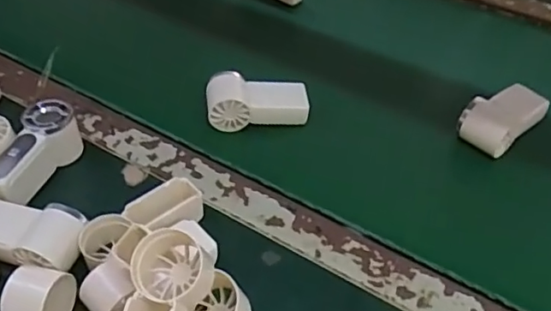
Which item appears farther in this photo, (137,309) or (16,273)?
(16,273)

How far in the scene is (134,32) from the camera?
2.325ft

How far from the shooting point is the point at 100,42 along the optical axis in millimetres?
680

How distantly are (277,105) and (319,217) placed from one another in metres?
0.123

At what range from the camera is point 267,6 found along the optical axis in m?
0.724

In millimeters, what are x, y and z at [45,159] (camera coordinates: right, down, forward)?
(-187, 3, 463)

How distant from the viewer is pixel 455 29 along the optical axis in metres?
0.701

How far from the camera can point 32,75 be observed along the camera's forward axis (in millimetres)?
581

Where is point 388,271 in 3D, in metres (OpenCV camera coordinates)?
(0.083, 0.085, 0.421)

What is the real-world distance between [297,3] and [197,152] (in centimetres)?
29.0

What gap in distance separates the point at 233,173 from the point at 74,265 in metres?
0.152

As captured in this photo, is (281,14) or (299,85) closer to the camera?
(299,85)

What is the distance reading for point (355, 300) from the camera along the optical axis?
403 mm

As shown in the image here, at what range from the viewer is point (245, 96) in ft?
1.740

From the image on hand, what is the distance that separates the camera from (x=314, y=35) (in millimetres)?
696

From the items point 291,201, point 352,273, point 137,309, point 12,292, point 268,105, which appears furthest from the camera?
point 268,105

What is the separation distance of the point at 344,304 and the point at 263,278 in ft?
0.198

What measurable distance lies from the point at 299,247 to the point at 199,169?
116 millimetres

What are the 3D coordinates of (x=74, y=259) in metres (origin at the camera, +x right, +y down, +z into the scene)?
(-0.141, 0.073, 0.399)

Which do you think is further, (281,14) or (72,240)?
(281,14)

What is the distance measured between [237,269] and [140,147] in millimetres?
160

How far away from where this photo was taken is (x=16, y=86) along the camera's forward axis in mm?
562

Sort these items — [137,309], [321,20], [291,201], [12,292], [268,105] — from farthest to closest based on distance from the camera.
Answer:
[321,20] > [268,105] > [291,201] > [12,292] > [137,309]
